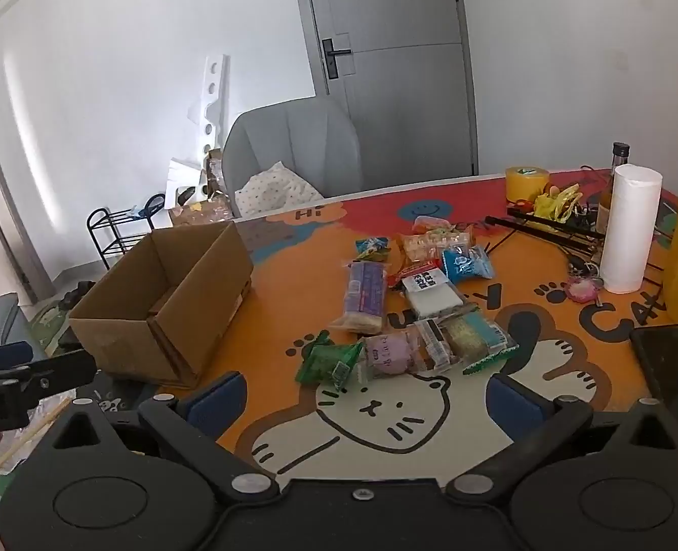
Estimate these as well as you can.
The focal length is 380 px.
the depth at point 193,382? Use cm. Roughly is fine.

Approximately 38 cm.

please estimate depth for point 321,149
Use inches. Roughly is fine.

Approximately 49 in.

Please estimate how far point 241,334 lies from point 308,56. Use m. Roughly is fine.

Approximately 1.87 m.

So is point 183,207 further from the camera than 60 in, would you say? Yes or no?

Yes.

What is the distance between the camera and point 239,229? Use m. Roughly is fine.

Approximately 0.73 m.

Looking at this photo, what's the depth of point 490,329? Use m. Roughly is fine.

Approximately 0.34 m.

